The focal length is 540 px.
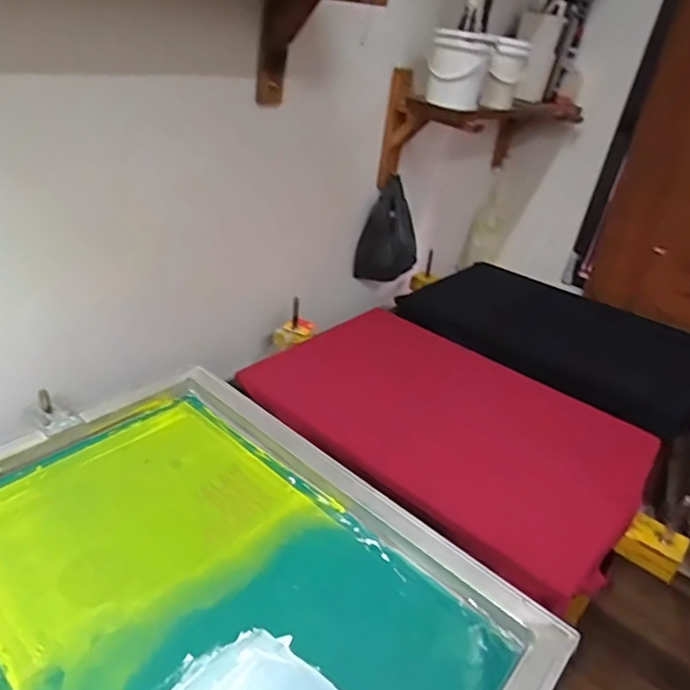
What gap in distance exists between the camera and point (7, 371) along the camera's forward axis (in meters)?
0.824

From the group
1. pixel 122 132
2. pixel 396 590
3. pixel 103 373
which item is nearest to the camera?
pixel 396 590

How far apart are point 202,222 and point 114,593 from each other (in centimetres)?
70.9

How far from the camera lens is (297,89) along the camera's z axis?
94.8cm

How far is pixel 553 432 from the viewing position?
96.3cm

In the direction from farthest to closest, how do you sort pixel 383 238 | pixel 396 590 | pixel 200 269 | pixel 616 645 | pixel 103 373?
pixel 616 645
pixel 383 238
pixel 200 269
pixel 103 373
pixel 396 590

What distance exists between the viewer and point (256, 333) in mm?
1250

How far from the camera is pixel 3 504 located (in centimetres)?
65.2

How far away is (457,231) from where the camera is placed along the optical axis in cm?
175.8

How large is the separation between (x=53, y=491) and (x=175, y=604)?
0.764ft

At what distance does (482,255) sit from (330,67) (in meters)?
1.057

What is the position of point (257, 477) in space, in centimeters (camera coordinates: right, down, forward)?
(-12.0, 18.1, 73.9)

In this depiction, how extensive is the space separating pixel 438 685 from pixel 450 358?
0.630m

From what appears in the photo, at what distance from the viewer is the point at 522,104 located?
4.439 ft

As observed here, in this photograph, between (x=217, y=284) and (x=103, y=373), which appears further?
(x=217, y=284)

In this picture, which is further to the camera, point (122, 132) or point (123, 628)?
point (122, 132)

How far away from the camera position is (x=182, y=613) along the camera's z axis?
569mm

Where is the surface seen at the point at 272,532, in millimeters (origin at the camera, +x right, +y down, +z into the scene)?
(-89, 232, 665)

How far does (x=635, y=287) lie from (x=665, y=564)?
1.068 m

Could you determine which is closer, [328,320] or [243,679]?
[243,679]

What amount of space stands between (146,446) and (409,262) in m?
0.797

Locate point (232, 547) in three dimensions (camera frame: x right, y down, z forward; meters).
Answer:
(-0.135, 0.244, 0.647)

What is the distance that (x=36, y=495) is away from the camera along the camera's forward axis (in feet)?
2.206
